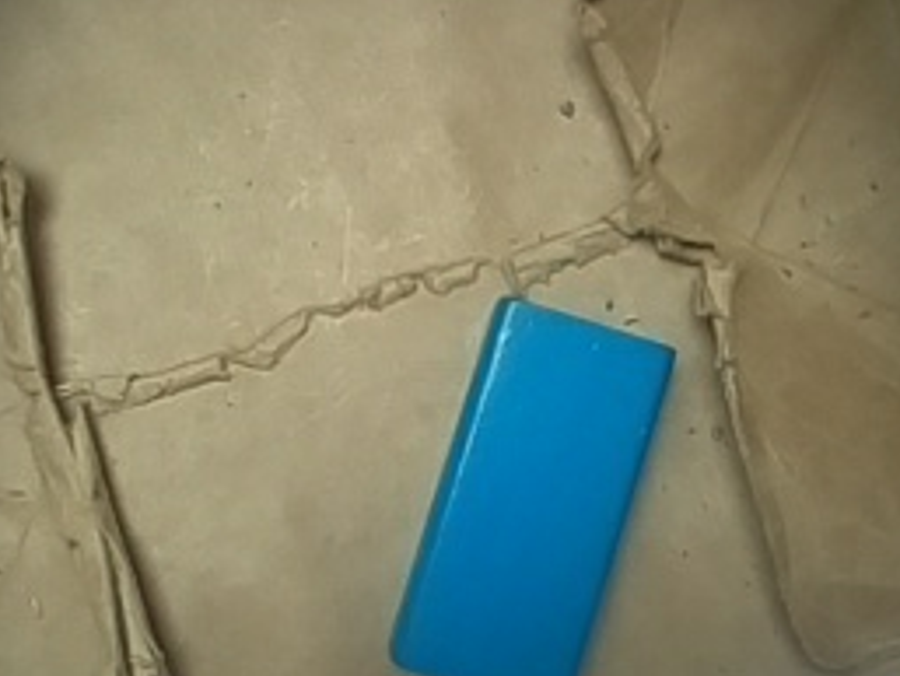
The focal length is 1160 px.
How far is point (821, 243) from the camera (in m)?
0.195
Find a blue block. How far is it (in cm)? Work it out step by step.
Position in the image: (565, 397)
Opposite edges: (444, 479), (621, 534)
Size in pixels = sqrt((621 - 444)^2 + (534 - 479)^2) = 185 px
Actual size ≈ 2.9 cm
Distance from the camera = focal length * actual size / size in pixels = 1160 * 2.9 / 185 = 18.2 cm
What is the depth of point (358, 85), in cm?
19.5
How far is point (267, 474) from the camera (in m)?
0.195
